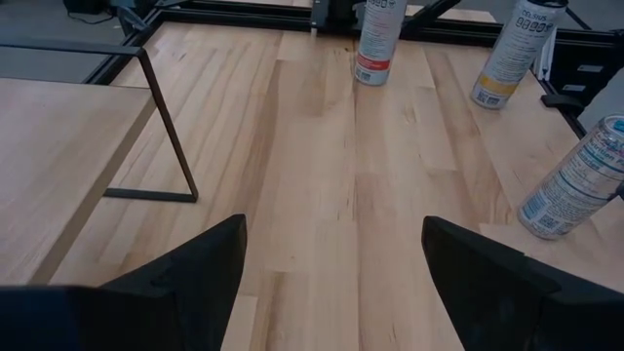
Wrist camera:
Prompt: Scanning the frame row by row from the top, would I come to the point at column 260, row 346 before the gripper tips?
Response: no

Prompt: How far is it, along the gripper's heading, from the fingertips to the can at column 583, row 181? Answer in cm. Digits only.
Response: 17.3

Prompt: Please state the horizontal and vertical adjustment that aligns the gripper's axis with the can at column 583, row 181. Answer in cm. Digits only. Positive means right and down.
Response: 23.7, 4.5

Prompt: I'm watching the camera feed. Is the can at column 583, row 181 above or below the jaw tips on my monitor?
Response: above

